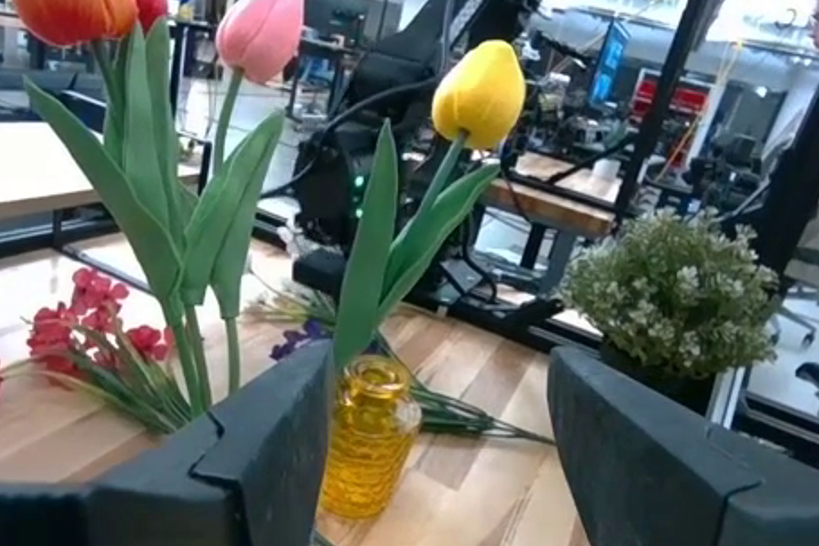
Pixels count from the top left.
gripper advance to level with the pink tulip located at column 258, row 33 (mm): 163
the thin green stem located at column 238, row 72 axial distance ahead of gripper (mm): 165
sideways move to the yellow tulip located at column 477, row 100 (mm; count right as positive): 20
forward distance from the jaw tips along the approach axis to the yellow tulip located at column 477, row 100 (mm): 130
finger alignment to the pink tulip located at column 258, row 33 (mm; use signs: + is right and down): -68, -66
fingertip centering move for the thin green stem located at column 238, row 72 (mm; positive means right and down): -78, -51
